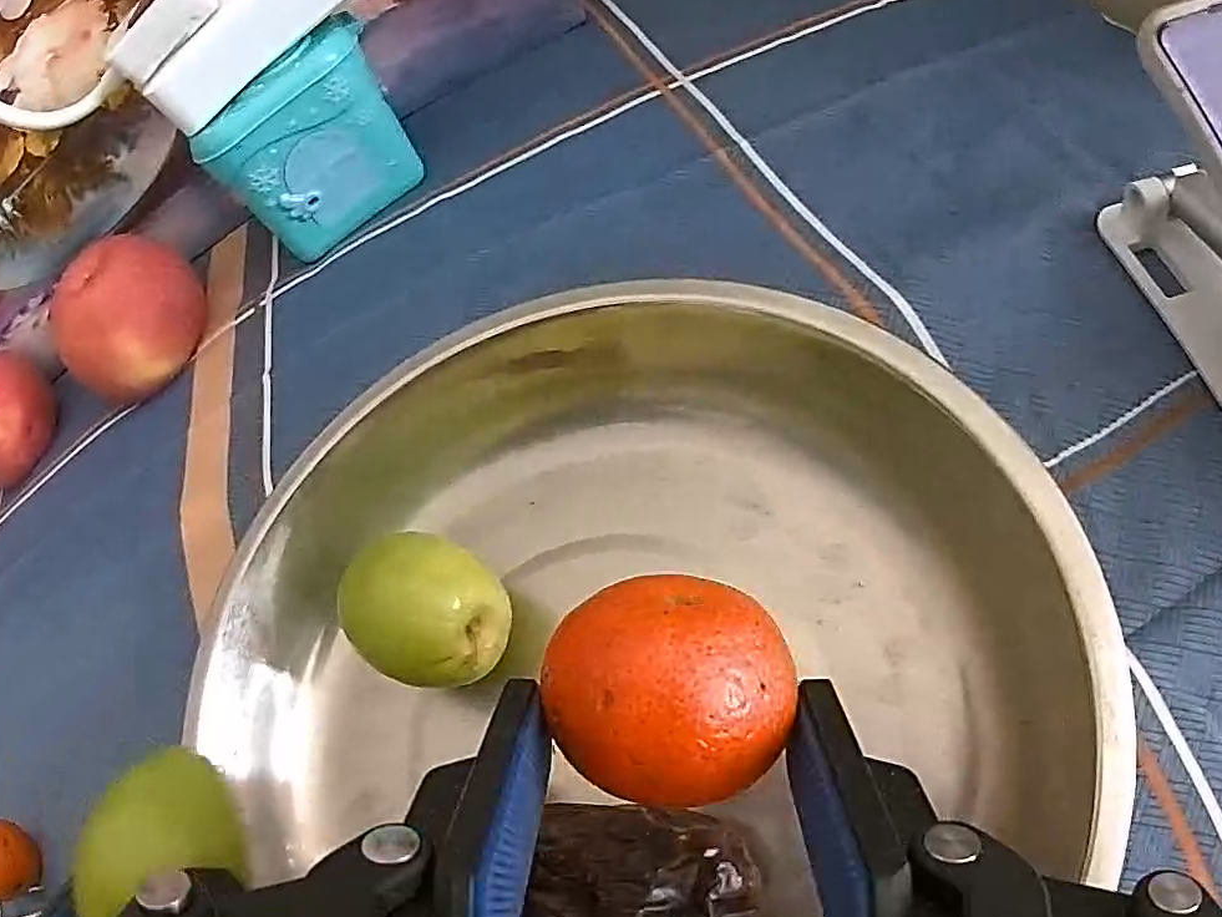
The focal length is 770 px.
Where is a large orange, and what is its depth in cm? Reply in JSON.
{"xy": [667, 680], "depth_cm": 10.4}
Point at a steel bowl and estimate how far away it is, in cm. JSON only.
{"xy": [764, 444], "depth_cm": 19.9}
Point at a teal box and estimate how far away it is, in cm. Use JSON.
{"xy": [314, 151], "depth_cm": 26.4}
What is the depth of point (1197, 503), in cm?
16.4
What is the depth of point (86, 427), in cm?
31.3
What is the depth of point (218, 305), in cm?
31.7
